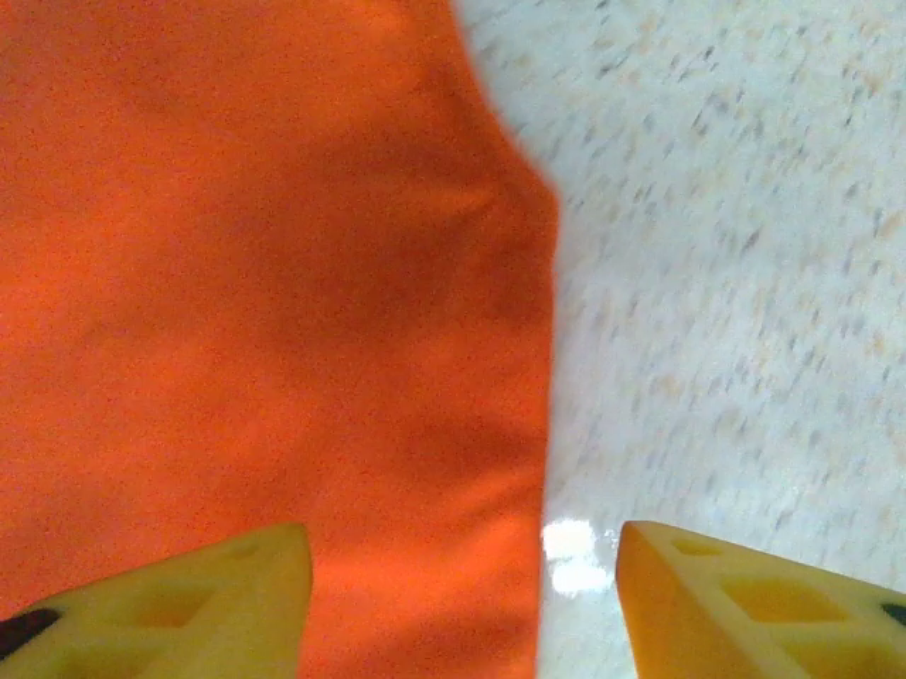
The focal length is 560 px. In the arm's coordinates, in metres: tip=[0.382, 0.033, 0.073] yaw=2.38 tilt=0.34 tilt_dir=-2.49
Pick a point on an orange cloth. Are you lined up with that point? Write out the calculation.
Orange cloth: at (278, 232)
Going straight down, the gripper lands at: (449, 446)
Error right in the image ≈ -0.043 m
Error up in the image ≈ 0.057 m
Image right, in the arm's axes = (cos(yaw), sin(yaw)) = (cos(2.38), sin(2.38)) = (-0.724, 0.690)
Image up, in the arm's axes = (-sin(yaw), cos(yaw)) = (-0.690, -0.724)
Move = error right · image right + error up · image up = -0.043 · (-0.724, 0.690) + 0.057 · (-0.690, -0.724) = (-0.008, -0.071) m
New position = tip + move = (0.382, 0.033) + (-0.008, -0.071) = (0.374, -0.038) m
Length of the move = √((-0.008)² + (-0.071)²) = 0.071 m
Lined up (within 0.02 m)? 0.071 ≥ 0.02, so no
